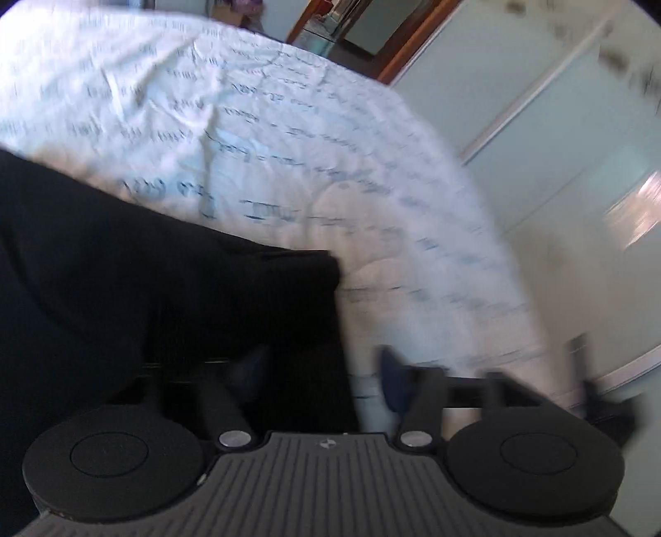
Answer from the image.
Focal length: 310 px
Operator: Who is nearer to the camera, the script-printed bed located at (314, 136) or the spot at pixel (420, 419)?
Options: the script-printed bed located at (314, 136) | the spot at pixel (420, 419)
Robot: the spot at pixel (420, 419)
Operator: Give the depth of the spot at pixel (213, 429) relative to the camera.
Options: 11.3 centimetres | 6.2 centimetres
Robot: 6.2 centimetres
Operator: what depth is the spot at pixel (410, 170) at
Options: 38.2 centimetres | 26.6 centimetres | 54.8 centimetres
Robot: 38.2 centimetres
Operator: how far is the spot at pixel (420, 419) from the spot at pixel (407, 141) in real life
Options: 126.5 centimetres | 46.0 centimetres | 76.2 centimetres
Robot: 46.0 centimetres
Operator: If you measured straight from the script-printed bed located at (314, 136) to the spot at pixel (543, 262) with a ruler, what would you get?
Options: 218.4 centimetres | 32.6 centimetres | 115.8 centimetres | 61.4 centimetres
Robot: 61.4 centimetres
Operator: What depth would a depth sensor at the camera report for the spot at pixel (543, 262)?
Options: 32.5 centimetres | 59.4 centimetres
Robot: 59.4 centimetres
